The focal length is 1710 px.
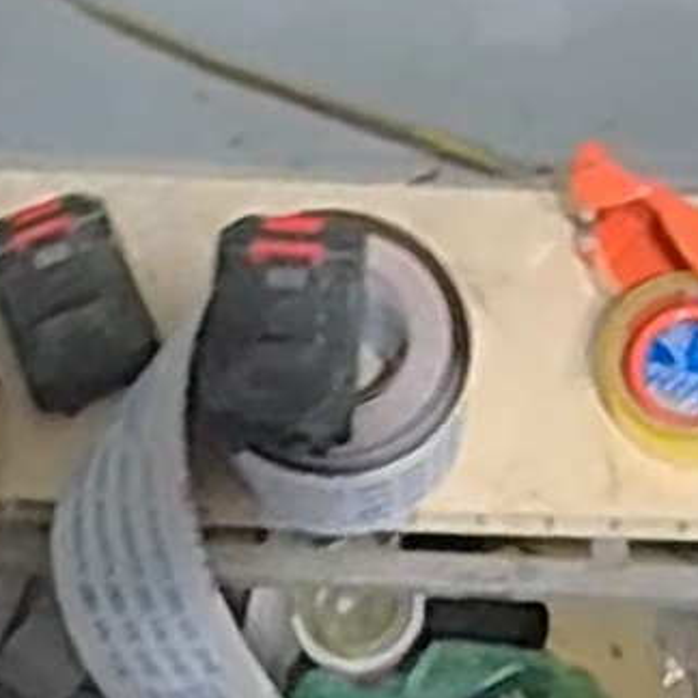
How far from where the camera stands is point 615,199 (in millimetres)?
946

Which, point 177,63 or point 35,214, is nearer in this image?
point 35,214

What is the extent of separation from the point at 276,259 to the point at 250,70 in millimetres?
380

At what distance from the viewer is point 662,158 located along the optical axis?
4.064ft

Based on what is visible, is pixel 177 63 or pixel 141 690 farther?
pixel 177 63

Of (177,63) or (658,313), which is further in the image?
(177,63)

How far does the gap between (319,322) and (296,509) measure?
106mm

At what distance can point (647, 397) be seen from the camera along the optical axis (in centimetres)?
93.4

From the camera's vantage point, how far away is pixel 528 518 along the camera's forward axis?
3.150 ft

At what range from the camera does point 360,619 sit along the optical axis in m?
1.342

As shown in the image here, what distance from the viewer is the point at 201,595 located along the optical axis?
3.043 ft

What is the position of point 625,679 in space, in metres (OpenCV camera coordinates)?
(0.223, 0.265, 1.396)

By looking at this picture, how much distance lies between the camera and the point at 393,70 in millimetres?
1175

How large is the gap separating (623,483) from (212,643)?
0.237 m

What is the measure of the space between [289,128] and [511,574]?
0.416 metres

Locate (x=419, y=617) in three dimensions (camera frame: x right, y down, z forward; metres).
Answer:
(0.054, 0.201, 1.319)

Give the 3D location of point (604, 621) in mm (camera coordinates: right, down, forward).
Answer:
(206, 220, 1399)

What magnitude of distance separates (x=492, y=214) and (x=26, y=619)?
0.605m

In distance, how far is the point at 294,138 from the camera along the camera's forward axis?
4.142 feet

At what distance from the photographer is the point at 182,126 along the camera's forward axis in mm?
1246

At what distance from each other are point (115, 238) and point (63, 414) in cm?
10.5
